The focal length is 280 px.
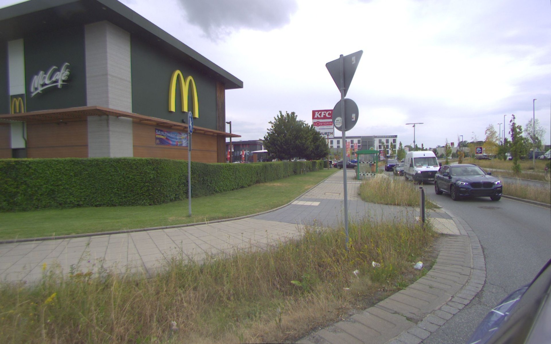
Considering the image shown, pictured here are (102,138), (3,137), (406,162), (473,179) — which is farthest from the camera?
(406,162)

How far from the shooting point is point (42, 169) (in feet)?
30.1

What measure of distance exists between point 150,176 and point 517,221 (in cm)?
1181

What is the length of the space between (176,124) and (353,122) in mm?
16620

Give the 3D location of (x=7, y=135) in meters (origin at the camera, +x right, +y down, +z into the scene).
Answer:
(-16.33, -1.98, 17.56)

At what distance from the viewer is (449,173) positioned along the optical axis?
47.8ft

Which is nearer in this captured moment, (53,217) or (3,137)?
(53,217)

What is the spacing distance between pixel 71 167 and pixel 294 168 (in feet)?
71.6

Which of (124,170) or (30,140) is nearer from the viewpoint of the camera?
(124,170)

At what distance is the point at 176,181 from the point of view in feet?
37.5

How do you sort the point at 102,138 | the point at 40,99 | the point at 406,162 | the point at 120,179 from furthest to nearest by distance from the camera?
the point at 406,162 > the point at 40,99 > the point at 102,138 > the point at 120,179

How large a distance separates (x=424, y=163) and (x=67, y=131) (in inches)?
968

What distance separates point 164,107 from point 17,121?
8.44m

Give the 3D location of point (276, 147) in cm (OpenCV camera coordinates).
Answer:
(44, -214, 2940)

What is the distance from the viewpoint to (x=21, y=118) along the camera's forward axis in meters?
16.4

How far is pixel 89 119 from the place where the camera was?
15.4m

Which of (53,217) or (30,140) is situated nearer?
(53,217)

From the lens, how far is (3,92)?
17.6 m

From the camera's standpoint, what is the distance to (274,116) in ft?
97.4

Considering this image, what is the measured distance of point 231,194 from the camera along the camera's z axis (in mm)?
13586

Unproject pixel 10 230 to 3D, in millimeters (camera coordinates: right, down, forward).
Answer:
(-5813, 1322, 6327)

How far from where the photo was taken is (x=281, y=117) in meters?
29.0

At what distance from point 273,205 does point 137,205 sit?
4839 mm
